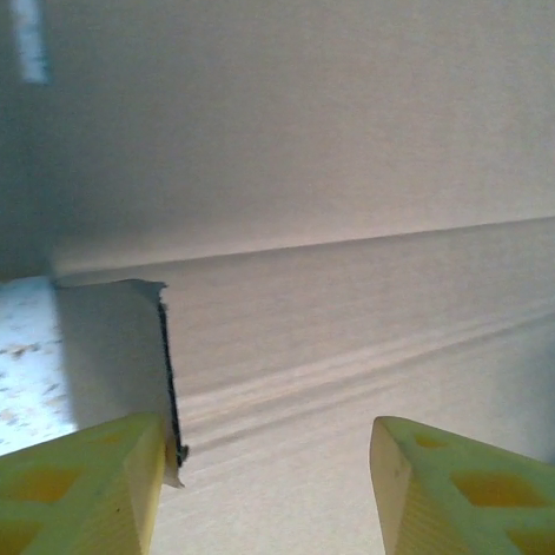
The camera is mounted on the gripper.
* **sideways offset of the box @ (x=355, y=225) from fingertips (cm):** right by 3.3
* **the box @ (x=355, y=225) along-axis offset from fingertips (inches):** 3.9
